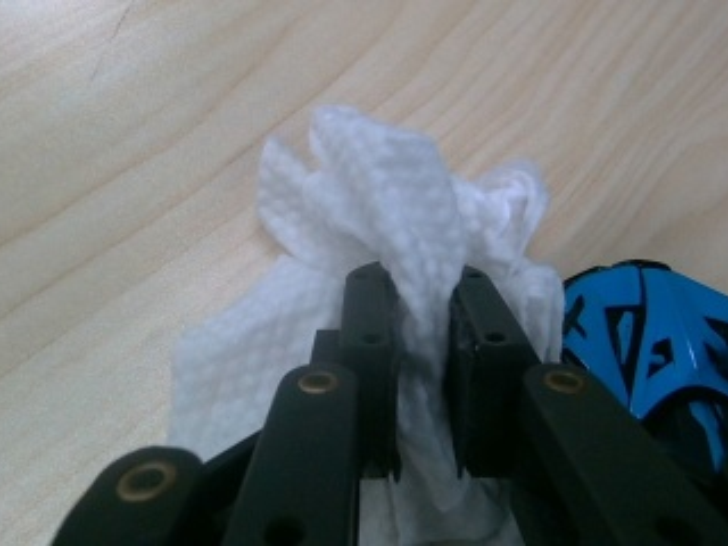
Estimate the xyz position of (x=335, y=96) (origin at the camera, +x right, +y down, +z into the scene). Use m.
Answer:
(-0.008, -0.049, 0.136)

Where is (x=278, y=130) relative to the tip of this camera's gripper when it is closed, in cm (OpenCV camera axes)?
(-3.2, -4.5, 1.5)

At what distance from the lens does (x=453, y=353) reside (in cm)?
8.0

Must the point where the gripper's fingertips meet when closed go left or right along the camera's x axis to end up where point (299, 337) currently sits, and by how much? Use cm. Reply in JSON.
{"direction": "left", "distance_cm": 2.3}

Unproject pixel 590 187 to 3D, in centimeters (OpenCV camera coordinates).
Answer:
(6.4, -2.4, 13.9)

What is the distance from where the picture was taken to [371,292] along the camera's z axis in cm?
8.3

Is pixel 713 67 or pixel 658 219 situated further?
pixel 713 67

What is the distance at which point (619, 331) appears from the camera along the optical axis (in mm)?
101

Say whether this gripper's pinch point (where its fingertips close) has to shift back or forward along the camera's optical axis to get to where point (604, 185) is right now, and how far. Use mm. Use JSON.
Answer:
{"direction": "forward", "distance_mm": 27}

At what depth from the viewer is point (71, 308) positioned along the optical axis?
4.11 inches

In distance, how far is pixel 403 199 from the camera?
0.091 meters

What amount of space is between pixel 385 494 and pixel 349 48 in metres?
0.118

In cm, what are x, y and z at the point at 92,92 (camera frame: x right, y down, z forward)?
(-6.8, -4.5, 12.3)

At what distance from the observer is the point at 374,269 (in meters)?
0.090

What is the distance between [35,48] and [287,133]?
67mm

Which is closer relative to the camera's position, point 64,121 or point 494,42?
point 64,121

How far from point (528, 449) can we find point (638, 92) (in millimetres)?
139

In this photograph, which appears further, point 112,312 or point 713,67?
point 713,67

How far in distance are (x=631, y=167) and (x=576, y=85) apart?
31 mm

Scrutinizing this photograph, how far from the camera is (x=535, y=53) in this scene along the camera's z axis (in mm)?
155

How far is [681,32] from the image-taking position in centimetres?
17.1

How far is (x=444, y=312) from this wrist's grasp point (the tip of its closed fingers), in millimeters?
29

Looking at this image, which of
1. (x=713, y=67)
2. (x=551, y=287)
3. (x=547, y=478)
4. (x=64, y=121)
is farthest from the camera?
(x=713, y=67)

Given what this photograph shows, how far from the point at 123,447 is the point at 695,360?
11.5cm

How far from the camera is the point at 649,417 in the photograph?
3.61 inches

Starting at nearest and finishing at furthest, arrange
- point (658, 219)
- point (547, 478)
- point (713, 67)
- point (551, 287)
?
point (547, 478) < point (551, 287) < point (658, 219) < point (713, 67)

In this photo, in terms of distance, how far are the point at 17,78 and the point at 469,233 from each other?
117mm
